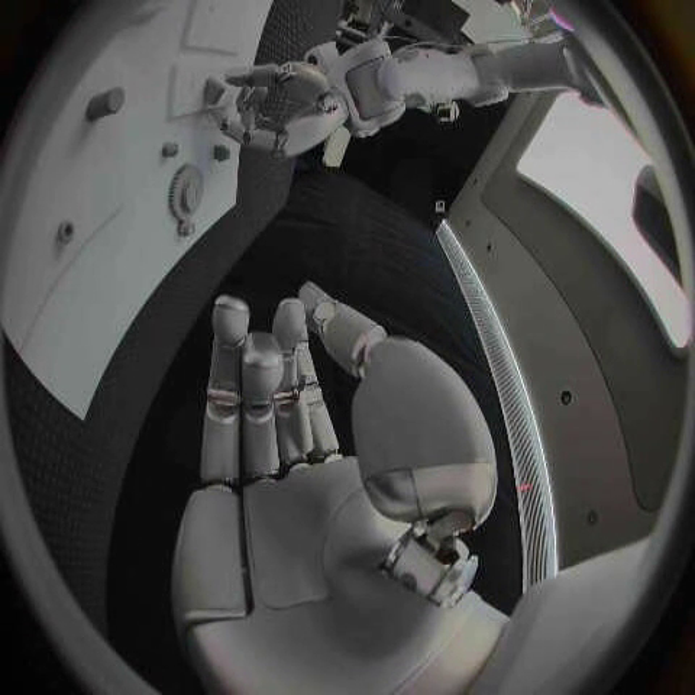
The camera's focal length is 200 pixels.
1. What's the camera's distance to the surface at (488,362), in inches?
approximately 49.3 in
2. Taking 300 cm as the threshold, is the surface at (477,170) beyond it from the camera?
no
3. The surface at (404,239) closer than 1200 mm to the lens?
no
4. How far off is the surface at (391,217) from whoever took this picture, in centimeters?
approximately 166.5 cm
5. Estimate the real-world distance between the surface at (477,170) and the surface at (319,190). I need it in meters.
approximately 1.593 m
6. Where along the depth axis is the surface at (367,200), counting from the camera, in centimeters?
approximately 163.7 cm
